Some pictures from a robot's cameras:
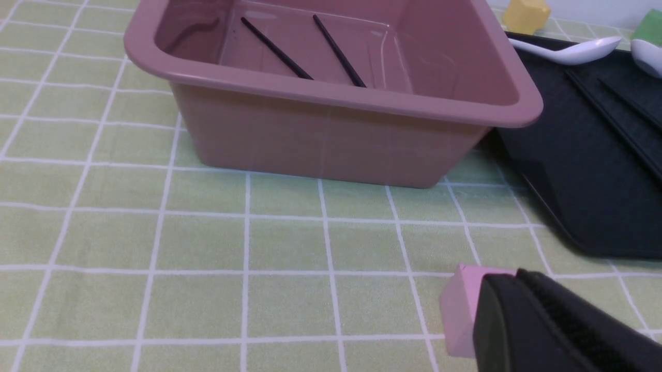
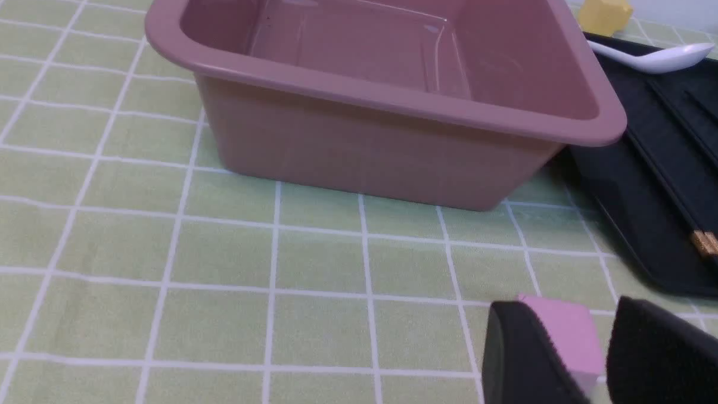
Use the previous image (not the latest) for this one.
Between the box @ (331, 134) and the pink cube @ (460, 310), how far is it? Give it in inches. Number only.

4.6

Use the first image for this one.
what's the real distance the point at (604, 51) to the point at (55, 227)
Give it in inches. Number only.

21.3

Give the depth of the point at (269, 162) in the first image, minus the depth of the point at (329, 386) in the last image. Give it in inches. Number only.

2.7

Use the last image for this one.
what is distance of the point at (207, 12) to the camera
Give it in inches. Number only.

11.2

